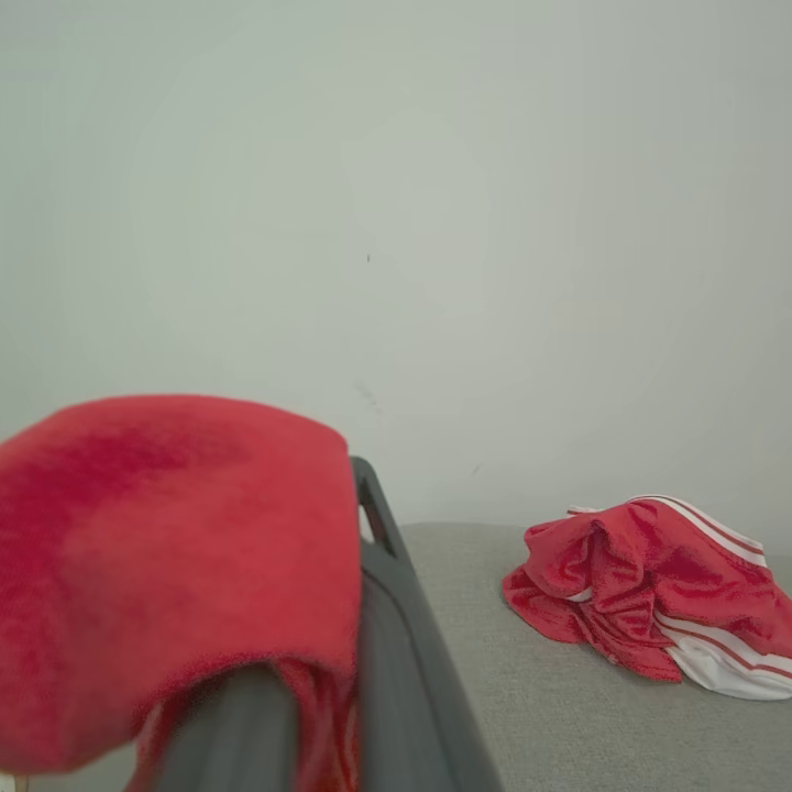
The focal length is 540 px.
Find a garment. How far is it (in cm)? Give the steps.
Location: (641, 581)
Opposite edges: (640, 673), (704, 514)
Span in the image = √((704 - 640)² + (673 - 514)²) = 171 px
True span ≈ 11.7 cm
Depth = focal length · true span / span in the image = 540 · 11.7 / 171 = 36.9 cm
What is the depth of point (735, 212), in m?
0.584
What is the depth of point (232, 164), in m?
0.586
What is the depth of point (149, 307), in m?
0.642
